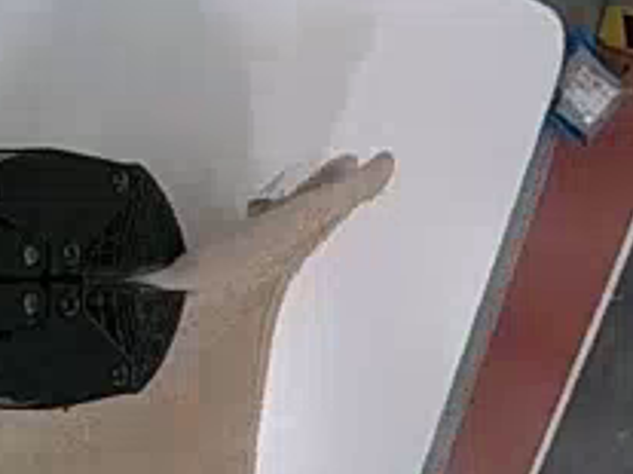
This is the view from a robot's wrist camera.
Query: Which of the spot at pixel (567, 93) and the spot at pixel (441, 7) is at the front, depth-wise?
Result: The spot at pixel (441, 7).
Query: For this image, determine the depth of the spot at pixel (619, 457). Give it in feet.
Result: 13.1ft.
Query: I want to know how far the spot at pixel (313, 10) is from the camera. Give it in feet.
Result: 1.0ft.
Query: Q: distance between the spot at pixel (567, 93) and the spot at pixel (313, 10)? Give it in feet.
Result: 5.6ft.
Query: Depth check: which is nearer the camera, the spot at pixel (365, 463) or the spot at pixel (503, 414)?
Result: The spot at pixel (365, 463).
Query: Guess how far the spot at pixel (588, 237) is from the lens. Give it in feet.
Result: 8.0ft.
Query: Any idea how far the spot at pixel (441, 7) is from the spot at pixel (588, 237)? Give it in feet.
Result: 7.6ft.
